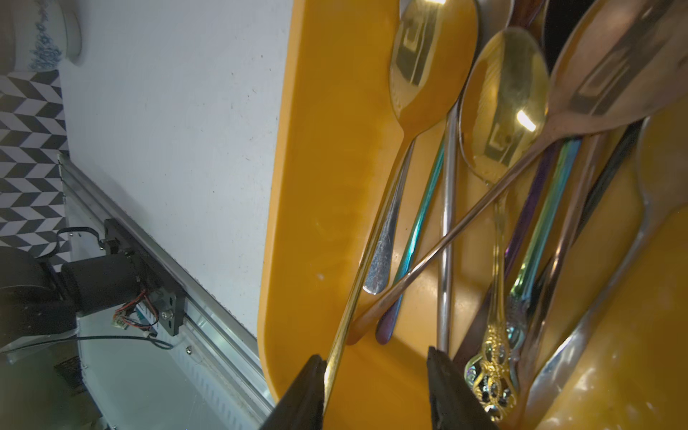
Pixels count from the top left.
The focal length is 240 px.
- I'd like to know the distance between the spot at pixel (190, 415) and the spot at pixel (434, 368). (Unit: mm) Format: JSON
- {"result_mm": 415}
- Report the depth value at the storage box @ (316, 186). (Unit: mm) Format: JSON
- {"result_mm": 121}
- Tell which is farther away: the gold spoon @ (425, 74) or the spot at pixel (188, 21). Format: JSON
- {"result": "spot at pixel (188, 21)"}
- Let me know whether the spot at pixel (346, 234) is farther from the camera than 300 mm. Format: JSON
- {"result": false}
- Estimate the camera's range to the spot at pixel (496, 302). (Unit: mm) Format: JSON
- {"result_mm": 123}
- the spot at pixel (190, 415) vs the spot at pixel (425, 329), which is further away
Format: JSON
- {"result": "spot at pixel (190, 415)"}
